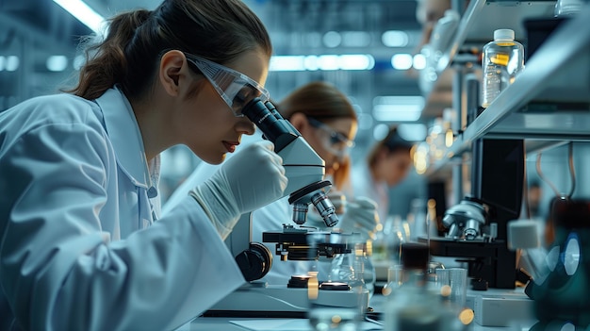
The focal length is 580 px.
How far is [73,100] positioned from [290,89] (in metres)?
6.53

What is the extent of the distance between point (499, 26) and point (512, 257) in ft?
2.98

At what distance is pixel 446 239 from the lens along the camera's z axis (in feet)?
6.72

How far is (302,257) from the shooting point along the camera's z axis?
174 centimetres

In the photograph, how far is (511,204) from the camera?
2230 mm

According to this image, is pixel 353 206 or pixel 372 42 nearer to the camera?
pixel 353 206

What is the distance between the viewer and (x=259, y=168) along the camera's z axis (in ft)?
4.65

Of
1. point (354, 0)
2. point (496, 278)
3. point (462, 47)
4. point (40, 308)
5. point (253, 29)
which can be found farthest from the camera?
point (354, 0)

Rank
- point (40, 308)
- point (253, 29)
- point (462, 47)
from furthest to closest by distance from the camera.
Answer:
1. point (462, 47)
2. point (253, 29)
3. point (40, 308)

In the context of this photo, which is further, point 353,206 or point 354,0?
point 354,0

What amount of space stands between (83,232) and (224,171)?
0.37m

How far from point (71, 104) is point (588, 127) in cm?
129

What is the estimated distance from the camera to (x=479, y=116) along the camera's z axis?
1509mm

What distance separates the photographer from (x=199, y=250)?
4.11 ft

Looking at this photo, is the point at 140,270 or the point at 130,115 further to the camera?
the point at 130,115

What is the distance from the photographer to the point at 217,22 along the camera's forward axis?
1.62 metres

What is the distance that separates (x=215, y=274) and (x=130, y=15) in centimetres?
97

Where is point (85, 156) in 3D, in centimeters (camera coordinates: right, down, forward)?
(-48, -2, 132)

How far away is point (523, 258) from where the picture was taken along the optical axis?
223 cm

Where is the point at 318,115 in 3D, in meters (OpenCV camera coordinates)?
(0.13, -0.27, 3.15)

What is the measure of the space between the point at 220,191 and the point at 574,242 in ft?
2.77

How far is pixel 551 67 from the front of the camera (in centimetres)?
78

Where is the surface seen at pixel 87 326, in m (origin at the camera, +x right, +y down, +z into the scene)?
(-0.41, 0.32, 1.15)
